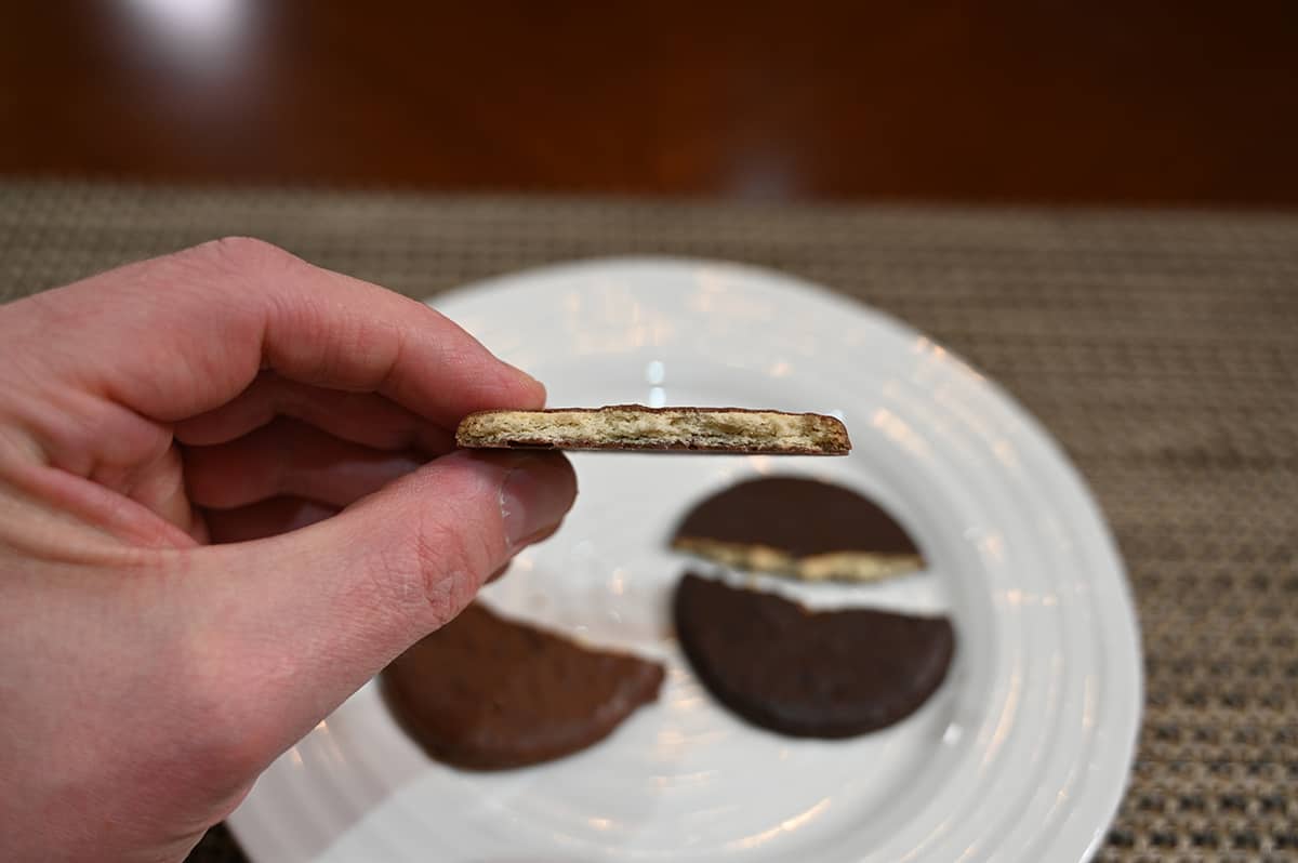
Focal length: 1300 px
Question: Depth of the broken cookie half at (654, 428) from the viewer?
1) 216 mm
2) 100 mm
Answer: 1

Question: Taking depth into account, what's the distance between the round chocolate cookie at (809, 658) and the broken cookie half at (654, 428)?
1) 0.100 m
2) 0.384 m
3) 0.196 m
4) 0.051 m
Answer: 1

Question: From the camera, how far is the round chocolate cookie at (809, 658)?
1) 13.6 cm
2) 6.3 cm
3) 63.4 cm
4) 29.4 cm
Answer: 4

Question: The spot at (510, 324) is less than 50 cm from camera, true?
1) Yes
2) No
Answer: 1

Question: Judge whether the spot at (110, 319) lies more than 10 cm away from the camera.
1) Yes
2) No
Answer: 1

